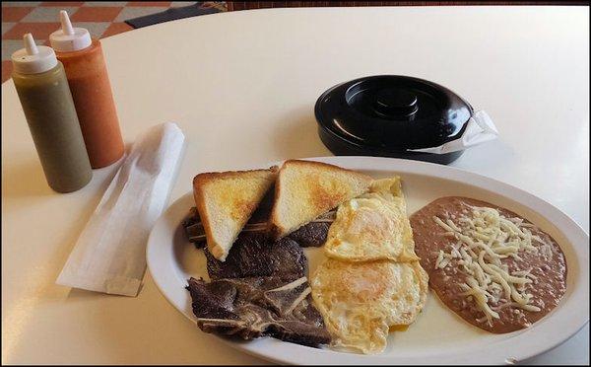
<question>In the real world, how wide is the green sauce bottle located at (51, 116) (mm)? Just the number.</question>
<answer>52</answer>
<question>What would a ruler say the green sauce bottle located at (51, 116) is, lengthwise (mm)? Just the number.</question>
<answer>172</answer>
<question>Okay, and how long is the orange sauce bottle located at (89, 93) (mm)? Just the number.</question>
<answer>178</answer>
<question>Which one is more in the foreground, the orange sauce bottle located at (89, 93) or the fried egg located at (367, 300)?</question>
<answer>fried egg</answer>
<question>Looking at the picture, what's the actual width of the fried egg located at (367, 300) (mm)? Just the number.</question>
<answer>90</answer>
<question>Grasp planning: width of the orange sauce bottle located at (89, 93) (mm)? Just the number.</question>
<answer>44</answer>
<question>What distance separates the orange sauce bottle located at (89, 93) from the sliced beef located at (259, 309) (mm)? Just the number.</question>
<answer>336</answer>
